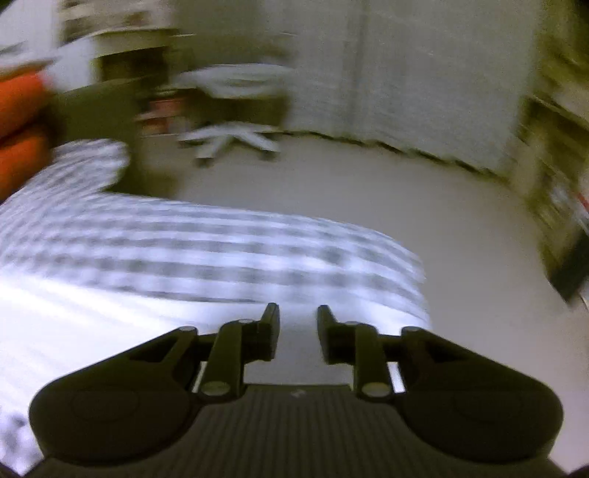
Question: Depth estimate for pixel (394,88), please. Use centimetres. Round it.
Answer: 127 cm

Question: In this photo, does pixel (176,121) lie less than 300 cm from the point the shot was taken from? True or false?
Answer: true

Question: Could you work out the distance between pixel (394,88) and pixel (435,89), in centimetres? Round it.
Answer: 25 cm

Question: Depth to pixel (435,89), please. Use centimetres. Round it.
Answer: 122 cm

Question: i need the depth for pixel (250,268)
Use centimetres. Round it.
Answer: 21 cm

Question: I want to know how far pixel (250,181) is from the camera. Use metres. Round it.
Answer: 1.12 m

